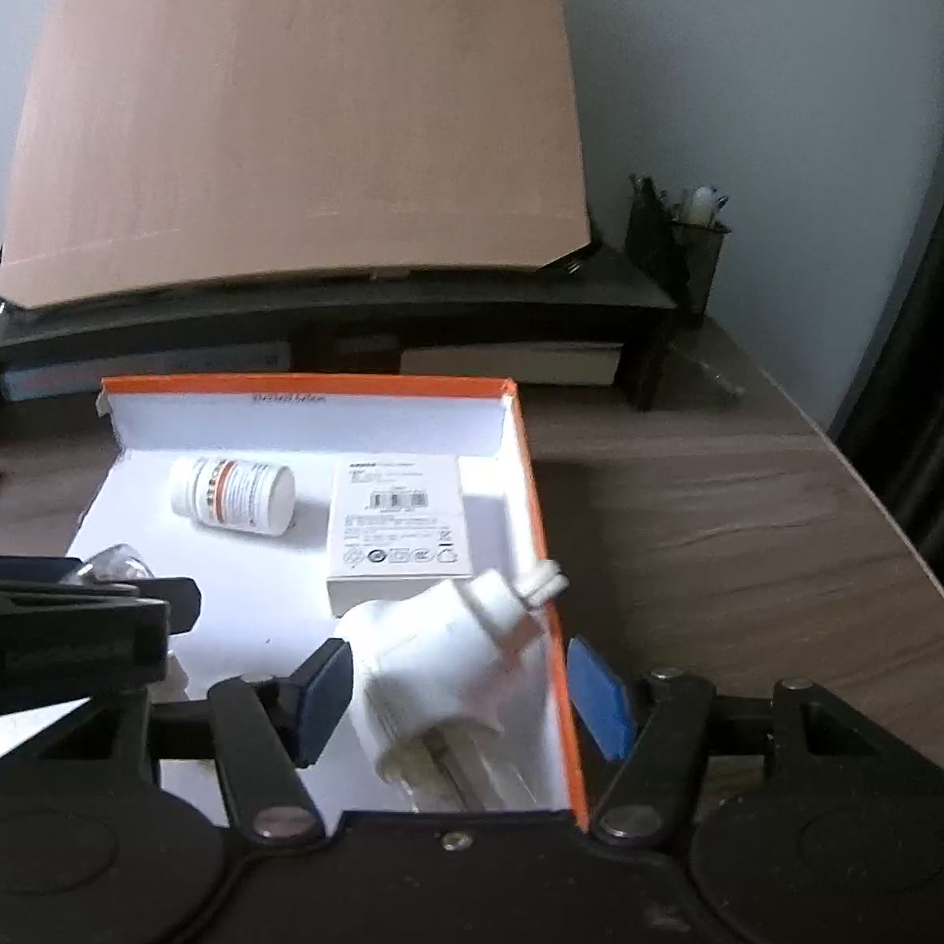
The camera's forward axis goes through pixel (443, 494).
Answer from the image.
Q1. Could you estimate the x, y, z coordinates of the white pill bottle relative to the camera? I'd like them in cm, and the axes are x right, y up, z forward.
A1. [-9.7, 0.4, 24.8]

